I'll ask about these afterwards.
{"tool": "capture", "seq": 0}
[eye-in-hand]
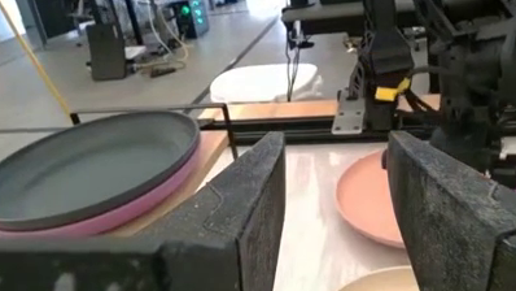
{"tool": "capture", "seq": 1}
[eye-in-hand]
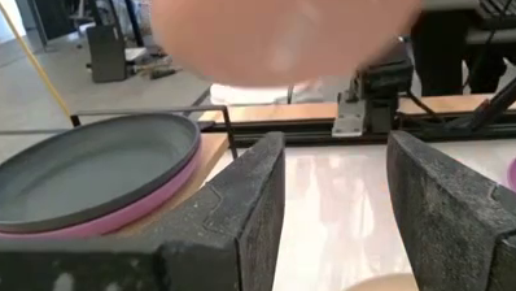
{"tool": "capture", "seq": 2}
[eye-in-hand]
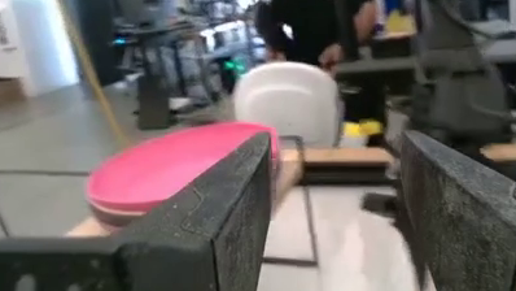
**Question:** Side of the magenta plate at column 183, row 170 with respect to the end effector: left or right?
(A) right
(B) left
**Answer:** (B)

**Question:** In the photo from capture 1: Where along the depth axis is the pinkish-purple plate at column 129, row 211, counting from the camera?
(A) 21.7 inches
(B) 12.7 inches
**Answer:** (B)

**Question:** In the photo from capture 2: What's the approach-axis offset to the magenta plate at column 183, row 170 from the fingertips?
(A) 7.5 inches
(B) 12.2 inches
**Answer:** (B)

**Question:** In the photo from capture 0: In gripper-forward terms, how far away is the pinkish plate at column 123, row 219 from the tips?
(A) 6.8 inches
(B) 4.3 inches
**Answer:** (A)

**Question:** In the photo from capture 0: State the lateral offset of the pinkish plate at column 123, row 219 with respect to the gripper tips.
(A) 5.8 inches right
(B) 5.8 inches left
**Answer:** (B)

